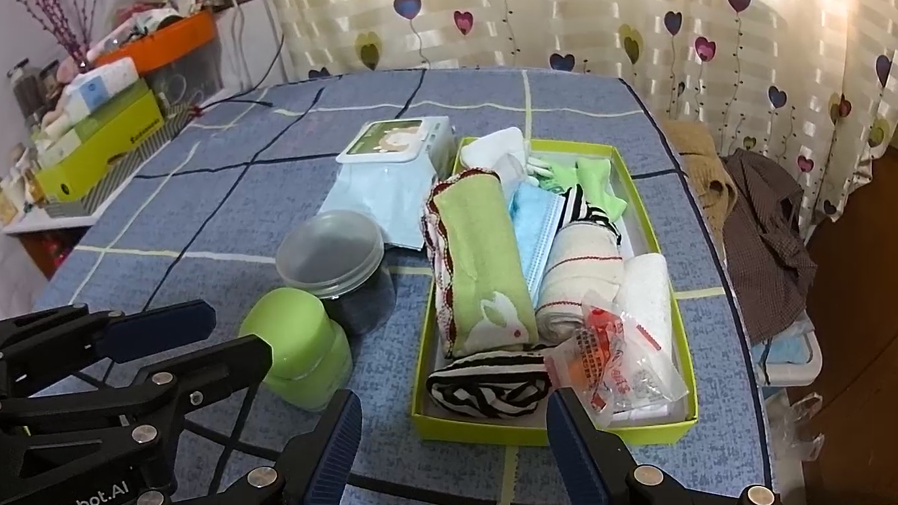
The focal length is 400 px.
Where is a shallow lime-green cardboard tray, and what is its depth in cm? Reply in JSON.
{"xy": [428, 425], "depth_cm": 19.9}
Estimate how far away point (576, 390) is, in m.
0.175
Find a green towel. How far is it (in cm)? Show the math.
Pixel: (483, 307)
Edge pixels: (435, 270), (518, 253)
Size in pixels = sqrt((518 - 435)**2 + (270 - 253)**2) = 85 px
Real size ~ 4.8 cm
Depth = focal length * real size / size in pixels = 400 * 4.8 / 85 = 22.6 cm
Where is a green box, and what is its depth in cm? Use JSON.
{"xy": [142, 106], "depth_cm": 56.2}
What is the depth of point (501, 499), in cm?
18.8
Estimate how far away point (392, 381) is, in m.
0.243
